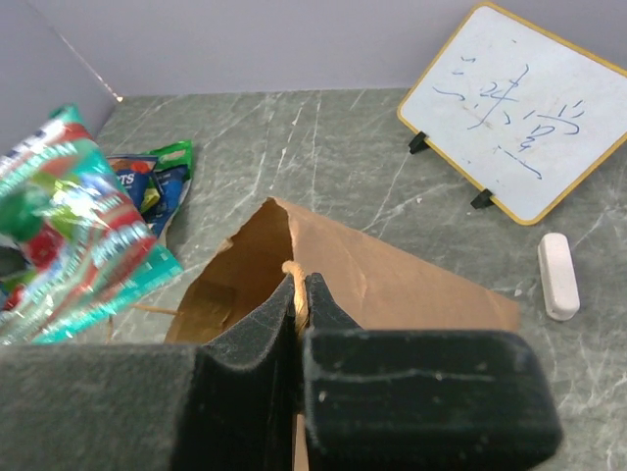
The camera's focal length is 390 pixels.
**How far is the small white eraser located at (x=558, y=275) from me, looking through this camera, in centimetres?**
Approximately 45.8 cm

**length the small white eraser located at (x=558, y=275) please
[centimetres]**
Approximately 10.8 cm

